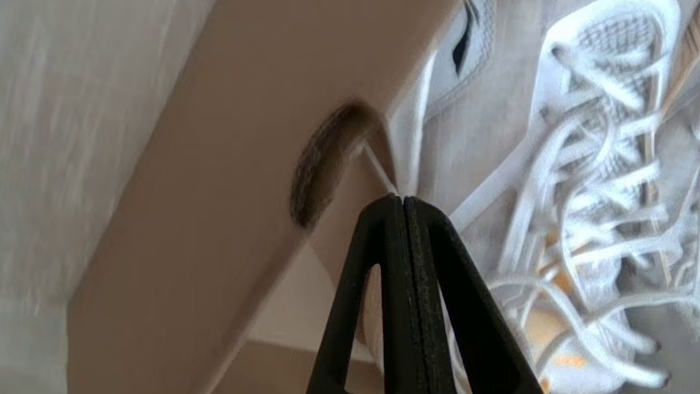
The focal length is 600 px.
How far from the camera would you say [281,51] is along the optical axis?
15.4cm

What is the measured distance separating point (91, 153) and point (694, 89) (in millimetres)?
214

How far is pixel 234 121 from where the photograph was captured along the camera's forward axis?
0.544 ft

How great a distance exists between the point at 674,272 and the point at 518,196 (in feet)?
0.22

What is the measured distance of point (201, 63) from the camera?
0.20 m

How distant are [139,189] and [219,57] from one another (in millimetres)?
59

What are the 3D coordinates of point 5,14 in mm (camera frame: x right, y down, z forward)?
(-105, -55, 185)

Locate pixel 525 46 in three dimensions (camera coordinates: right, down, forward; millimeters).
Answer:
(56, -48, 195)

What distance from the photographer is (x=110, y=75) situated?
0.20 m

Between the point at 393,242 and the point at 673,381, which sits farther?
the point at 673,381

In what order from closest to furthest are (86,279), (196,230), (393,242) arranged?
1. (393,242)
2. (196,230)
3. (86,279)

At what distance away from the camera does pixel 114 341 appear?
18.7cm

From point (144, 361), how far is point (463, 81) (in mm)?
132

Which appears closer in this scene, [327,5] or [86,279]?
[327,5]

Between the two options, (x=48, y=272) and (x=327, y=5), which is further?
(x=48, y=272)

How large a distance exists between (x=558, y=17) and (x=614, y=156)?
51mm

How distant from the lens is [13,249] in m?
0.22

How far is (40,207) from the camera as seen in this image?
21.8 cm

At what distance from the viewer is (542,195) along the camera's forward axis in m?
0.20

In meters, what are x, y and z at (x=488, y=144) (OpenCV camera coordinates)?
(0.047, -0.018, 0.205)

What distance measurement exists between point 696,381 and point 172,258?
0.19m

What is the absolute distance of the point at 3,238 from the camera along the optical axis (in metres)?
0.22

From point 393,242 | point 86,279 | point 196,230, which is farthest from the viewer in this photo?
point 86,279
